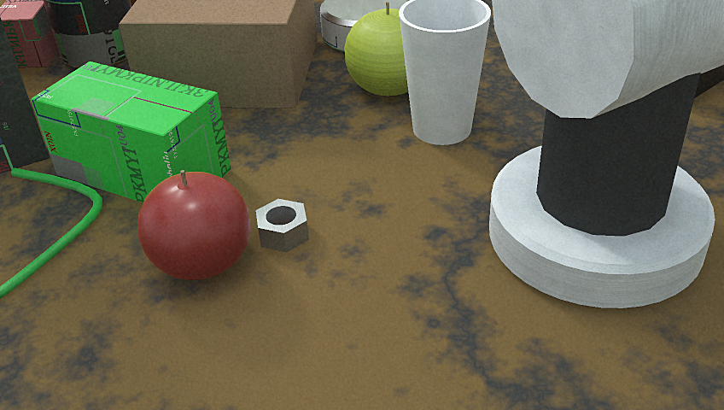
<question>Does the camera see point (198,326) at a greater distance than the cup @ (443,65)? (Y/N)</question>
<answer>N.</answer>
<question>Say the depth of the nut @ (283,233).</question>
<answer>51.0 cm.</answer>
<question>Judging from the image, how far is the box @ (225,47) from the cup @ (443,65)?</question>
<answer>18.3 cm.</answer>
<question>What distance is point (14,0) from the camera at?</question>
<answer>74.3 cm.</answer>
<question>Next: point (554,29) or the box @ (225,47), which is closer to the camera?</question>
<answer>Point (554,29).</answer>
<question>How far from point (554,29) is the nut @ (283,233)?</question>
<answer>21.4 cm.</answer>
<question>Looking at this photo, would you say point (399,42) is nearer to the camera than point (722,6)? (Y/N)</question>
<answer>N.</answer>
